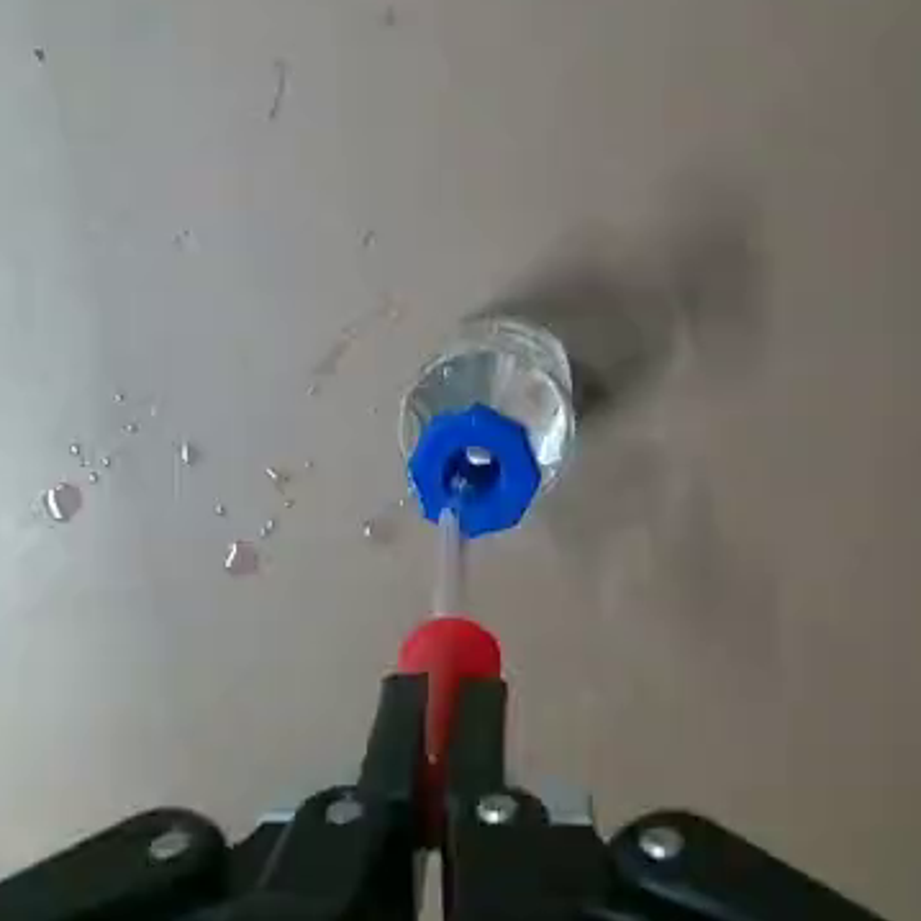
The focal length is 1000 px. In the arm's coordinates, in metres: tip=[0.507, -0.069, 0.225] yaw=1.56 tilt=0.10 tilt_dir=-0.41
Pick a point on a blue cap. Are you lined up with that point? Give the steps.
Blue cap: at (473, 468)
Spot straight below the gripper: (490, 490)
Error right in the image ≈ -0.005 m
Error up in the image ≈ 0.003 m
Image right, in the arm's axes = (cos(yaw), sin(yaw)) = (cos(1.56), sin(1.56)) = (0.011, 1.000)
Image up, in the arm's axes = (-sin(yaw), cos(yaw)) = (-1.000, 0.011)
Move = error right × image right + error up × image up = -0.005 × (0.011, 1.000) + 0.003 × (-1.000, 0.011) = (-0.003, -0.005) m
New position = tip + move = (0.507, -0.069) + (-0.003, -0.005) = (0.504, -0.074) m
Length of the move = √((-0.003)² + (-0.005)²) = 0.006 m
Lined up (within 0.02 m)? 0.006 < 0.02, so yes
